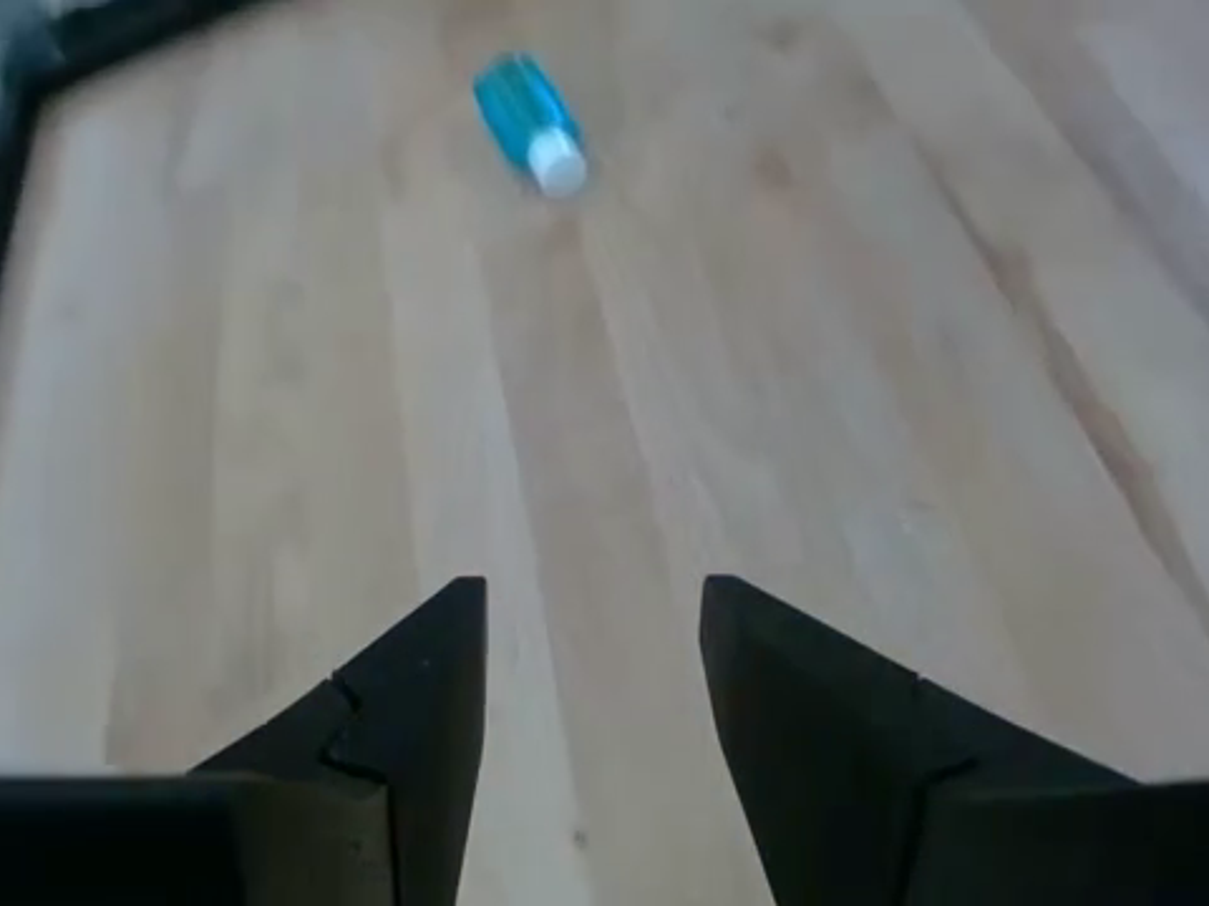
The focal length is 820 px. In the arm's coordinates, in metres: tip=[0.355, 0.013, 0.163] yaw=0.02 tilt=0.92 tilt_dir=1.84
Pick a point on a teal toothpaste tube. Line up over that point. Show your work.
Teal toothpaste tube: pixel (532, 122)
Where the gripper would land: (723, 790)
Error right in the picture ≈ -0.045 m
Error up in the picture ≈ 0.289 m
Picture right, in the arm's axes = (cos(yaw), sin(yaw)) = (cos(0.02), sin(0.02)) = (1.000, 0.020)
Picture up, in the arm's axes = (-sin(yaw), cos(yaw)) = (-0.020, 1.000)
Move = error right · picture right + error up · picture up = -0.045 · (1.000, 0.020) + 0.289 · (-0.020, 1.000) = (-0.051, 0.288) m
Target = tip + move = (0.355, 0.013) + (-0.051, 0.288) = (0.304, 0.301) m
Distance to move = √((-0.051)² + 0.288²) = 0.292 m
Lined up already (within 0.02 m)? 0.292 ≥ 0.02, so no
